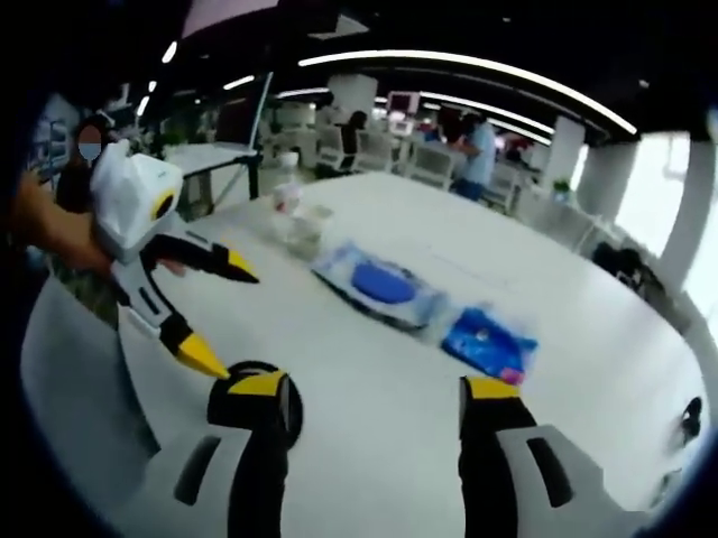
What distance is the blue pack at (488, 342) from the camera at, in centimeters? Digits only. 29.5
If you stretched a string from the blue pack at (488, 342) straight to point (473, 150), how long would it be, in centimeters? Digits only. 239.9
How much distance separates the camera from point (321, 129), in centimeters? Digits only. 268.5
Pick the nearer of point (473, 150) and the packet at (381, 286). packet at (381, 286)
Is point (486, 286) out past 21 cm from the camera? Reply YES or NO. YES
